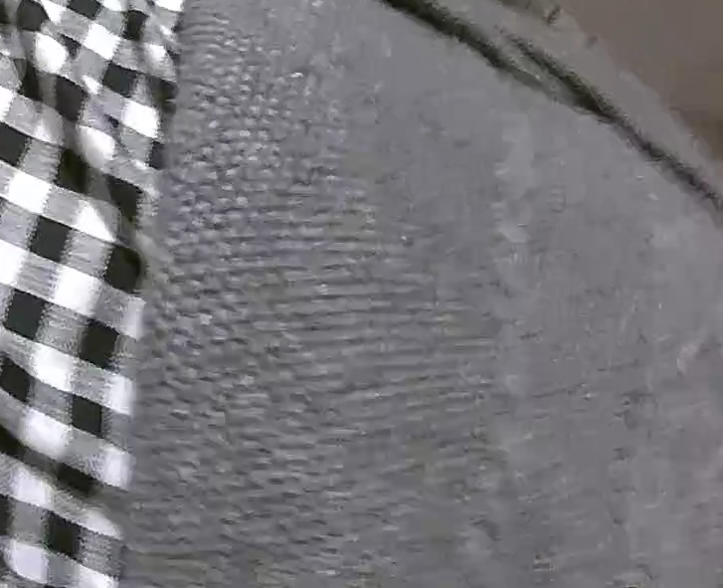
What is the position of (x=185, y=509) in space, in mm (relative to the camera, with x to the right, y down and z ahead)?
(-32, 37, 101)

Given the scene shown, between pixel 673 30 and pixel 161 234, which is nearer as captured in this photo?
pixel 161 234

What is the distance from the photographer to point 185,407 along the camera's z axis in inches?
4.13

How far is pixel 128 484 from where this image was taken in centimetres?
10.0

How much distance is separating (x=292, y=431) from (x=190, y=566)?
31 mm

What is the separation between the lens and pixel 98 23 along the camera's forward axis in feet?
0.402

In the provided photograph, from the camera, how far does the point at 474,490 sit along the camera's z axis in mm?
128

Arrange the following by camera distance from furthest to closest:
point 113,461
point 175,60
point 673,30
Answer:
point 673,30 > point 175,60 > point 113,461

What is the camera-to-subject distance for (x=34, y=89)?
109 millimetres

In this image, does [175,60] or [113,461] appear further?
[175,60]

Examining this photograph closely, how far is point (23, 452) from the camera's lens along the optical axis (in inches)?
3.64

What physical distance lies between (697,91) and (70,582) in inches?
67.51

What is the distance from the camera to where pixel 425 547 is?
119mm

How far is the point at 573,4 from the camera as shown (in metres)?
1.276

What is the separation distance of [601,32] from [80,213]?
1500 mm

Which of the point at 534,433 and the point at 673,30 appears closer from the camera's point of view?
the point at 534,433

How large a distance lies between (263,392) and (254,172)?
0.043 meters

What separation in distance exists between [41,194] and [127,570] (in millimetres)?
72

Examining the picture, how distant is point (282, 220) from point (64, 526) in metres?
0.071

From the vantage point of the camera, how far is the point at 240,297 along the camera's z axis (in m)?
0.113

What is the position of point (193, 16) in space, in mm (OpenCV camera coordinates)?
(-37, -65, 127)

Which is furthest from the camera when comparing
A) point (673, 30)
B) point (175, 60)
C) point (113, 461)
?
point (673, 30)

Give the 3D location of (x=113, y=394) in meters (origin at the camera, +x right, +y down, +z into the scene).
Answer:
(-0.044, 0.017, 0.103)
